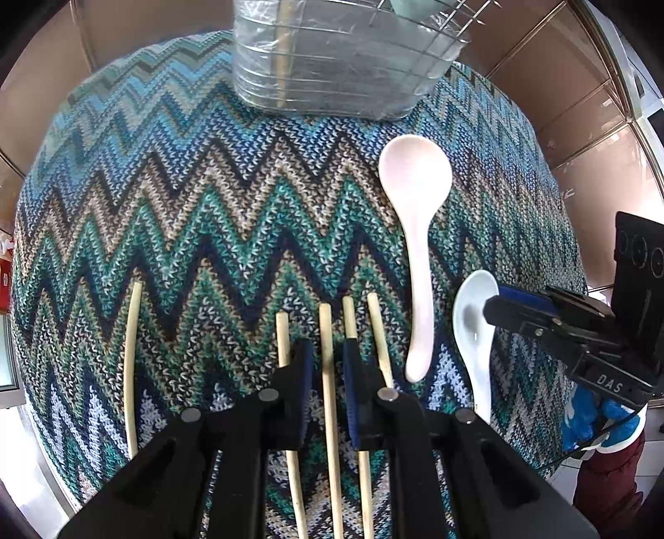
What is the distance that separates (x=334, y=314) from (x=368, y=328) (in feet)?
0.066

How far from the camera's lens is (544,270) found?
0.188 meters

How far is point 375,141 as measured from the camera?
0.515 feet

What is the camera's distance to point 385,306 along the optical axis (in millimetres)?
136

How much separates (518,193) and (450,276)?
0.152 meters

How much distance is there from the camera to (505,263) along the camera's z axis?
0.559ft

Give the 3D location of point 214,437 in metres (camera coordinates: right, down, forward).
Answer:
(-0.035, 0.048, 0.061)

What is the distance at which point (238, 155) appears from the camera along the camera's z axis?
0.429 feet

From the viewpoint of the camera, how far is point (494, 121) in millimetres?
207

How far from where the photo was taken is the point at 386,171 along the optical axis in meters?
0.139

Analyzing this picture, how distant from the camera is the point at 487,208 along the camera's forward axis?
175 mm

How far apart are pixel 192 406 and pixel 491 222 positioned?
239mm

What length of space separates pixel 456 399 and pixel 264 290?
0.137 metres

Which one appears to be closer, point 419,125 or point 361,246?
point 361,246

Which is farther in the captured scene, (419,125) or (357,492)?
(419,125)

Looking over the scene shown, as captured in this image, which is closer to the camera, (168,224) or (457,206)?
(168,224)

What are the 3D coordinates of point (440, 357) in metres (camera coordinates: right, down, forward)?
(0.068, 0.047, 0.140)
